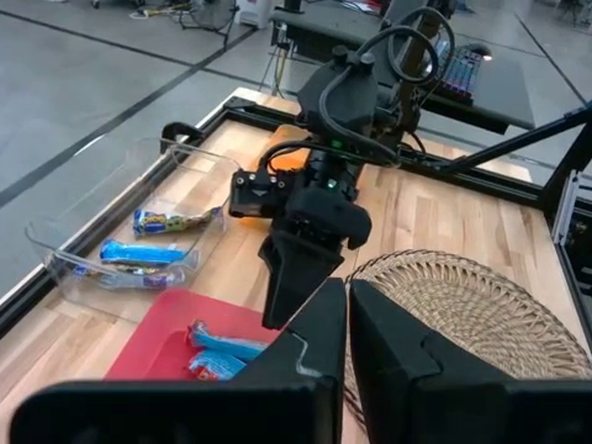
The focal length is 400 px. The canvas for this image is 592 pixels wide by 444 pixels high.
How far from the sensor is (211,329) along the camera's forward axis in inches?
18.26

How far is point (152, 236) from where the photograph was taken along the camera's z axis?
593 millimetres

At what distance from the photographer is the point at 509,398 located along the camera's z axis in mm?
34

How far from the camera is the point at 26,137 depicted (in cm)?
207.7

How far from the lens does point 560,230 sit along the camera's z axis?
0.75 meters

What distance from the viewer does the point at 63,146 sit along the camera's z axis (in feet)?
6.73

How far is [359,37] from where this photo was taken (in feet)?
3.73

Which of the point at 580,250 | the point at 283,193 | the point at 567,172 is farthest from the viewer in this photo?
the point at 580,250

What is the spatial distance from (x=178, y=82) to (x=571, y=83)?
3.30 metres

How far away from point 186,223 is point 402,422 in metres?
0.57

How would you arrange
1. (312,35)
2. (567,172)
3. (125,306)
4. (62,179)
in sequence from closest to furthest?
(125,306) → (567,172) → (312,35) → (62,179)

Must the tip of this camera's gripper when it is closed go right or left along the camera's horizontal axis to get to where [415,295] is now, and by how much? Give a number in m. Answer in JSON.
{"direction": "right", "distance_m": 0.145}

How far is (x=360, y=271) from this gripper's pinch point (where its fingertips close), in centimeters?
44.6

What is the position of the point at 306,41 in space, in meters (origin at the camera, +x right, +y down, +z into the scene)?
(0.032, -0.541, 1.197)

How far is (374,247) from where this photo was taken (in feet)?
2.22

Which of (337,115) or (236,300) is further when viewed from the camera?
(236,300)

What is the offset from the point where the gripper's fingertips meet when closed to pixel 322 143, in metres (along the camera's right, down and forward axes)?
(0.009, -0.087, 0.233)

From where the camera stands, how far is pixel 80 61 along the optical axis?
8.862 ft

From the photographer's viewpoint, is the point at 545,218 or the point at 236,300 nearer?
the point at 236,300

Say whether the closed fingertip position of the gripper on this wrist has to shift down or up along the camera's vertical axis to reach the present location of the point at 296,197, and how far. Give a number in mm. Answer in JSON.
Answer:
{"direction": "up", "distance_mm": 38}

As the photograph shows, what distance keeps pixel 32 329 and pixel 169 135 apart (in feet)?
1.58

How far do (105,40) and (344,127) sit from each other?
3.27 metres

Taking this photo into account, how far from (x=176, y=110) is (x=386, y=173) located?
1888 mm

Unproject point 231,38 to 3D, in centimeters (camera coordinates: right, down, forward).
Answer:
(-52.1, -147.8, 324.3)

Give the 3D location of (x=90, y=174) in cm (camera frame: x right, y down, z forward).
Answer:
(-97.4, -22.6, 192.5)

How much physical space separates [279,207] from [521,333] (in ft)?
1.21
